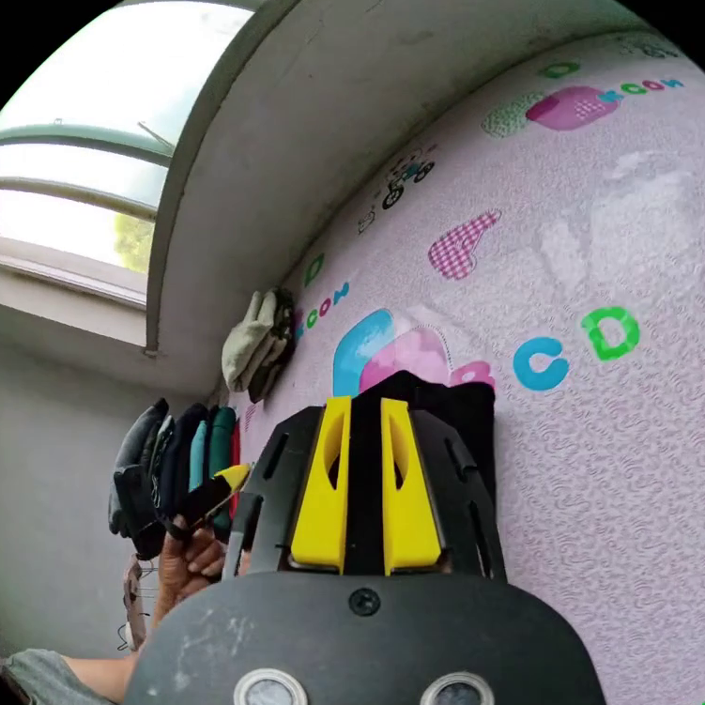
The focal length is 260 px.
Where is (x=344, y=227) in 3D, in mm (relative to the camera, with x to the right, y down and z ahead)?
(-20, -297, 596)

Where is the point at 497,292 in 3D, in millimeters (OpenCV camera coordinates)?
(134, -60, 224)

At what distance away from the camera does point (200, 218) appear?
2.103 feet

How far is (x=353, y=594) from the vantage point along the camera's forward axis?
0.038 meters

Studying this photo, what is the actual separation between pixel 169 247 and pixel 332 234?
527mm

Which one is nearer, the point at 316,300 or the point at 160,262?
the point at 316,300

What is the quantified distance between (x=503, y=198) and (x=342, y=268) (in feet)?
1.096

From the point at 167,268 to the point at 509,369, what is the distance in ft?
3.278

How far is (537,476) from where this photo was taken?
0.141m

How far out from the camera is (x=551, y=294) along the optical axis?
0.178 m

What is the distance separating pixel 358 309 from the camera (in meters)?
0.415

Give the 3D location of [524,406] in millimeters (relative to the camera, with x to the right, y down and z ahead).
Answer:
(130, 37, 169)

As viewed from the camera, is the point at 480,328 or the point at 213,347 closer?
the point at 480,328

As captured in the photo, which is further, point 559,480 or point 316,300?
point 316,300

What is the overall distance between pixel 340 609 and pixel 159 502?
0.732 meters

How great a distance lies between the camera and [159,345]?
1.111m

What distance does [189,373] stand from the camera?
1.346 meters

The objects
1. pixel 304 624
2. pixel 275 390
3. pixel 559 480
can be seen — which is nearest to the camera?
pixel 304 624

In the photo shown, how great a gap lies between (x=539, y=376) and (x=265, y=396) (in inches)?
24.69

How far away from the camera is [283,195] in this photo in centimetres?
63.2

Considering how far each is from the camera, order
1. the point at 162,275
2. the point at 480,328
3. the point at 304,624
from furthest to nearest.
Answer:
the point at 162,275, the point at 480,328, the point at 304,624

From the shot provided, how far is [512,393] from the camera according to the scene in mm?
181

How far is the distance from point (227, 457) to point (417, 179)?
0.854 meters
